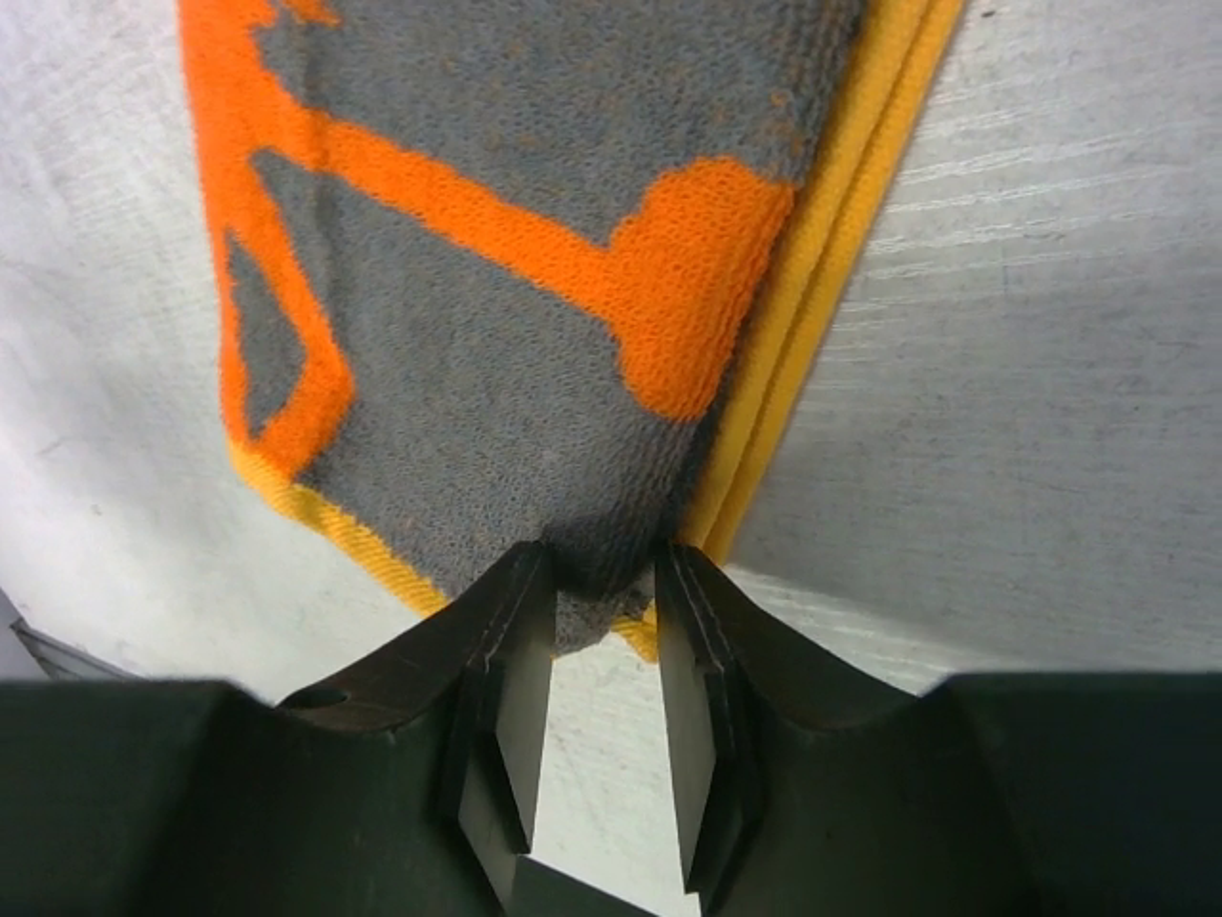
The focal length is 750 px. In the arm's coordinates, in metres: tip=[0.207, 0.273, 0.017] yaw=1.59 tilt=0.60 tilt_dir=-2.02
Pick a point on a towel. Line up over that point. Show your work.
Towel: at (499, 218)
Spot straight below the gripper: (592, 550)
Error right in the image: about -0.019 m
Error up in the image: about 0.062 m
Image right, in the arm's axes = (cos(yaw), sin(yaw)) = (cos(1.59), sin(1.59)) = (-0.019, 1.000)
Image up, in the arm's axes = (-sin(yaw), cos(yaw)) = (-1.000, -0.019)
Move = error right * image right + error up * image up = -0.019 * (-0.019, 1.000) + 0.062 * (-1.000, -0.019) = (-0.062, -0.020) m
Target = tip + move = (0.207, 0.273) + (-0.062, -0.020) = (0.145, 0.253) m
Distance to move = sqrt((-0.062)^2 + (-0.020)^2) = 0.065 m
Lined up before the move (within 0.02 m)? 0.065 >= 0.02, so no
